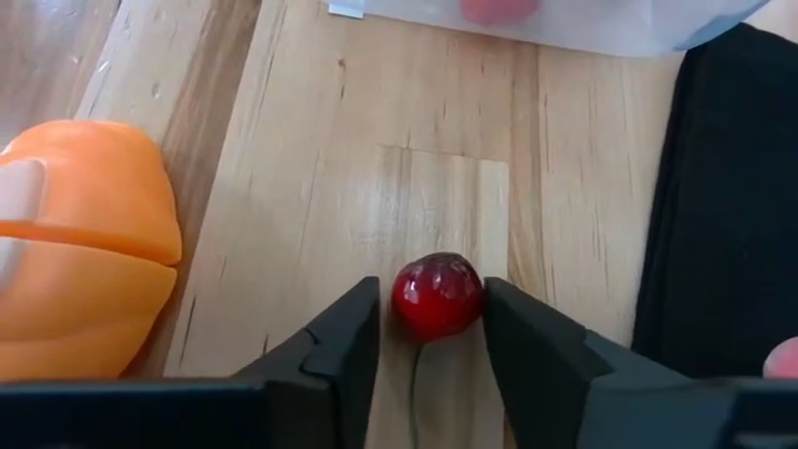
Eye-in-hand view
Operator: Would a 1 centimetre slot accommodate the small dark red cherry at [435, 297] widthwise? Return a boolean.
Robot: false
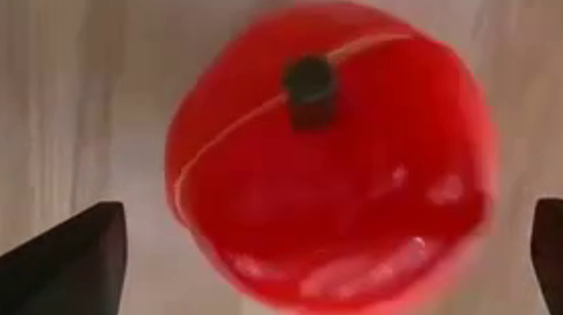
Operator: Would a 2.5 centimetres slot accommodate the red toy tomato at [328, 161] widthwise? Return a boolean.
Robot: false
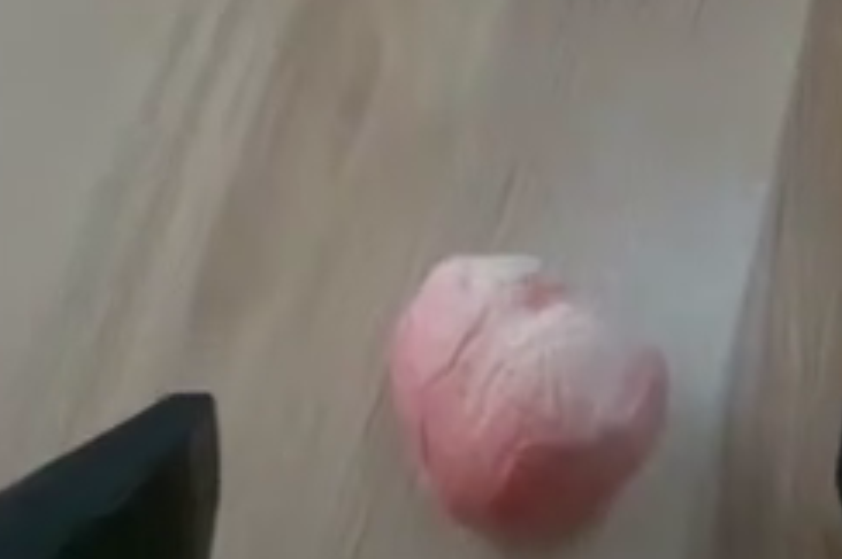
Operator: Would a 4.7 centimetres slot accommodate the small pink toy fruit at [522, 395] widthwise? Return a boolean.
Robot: true
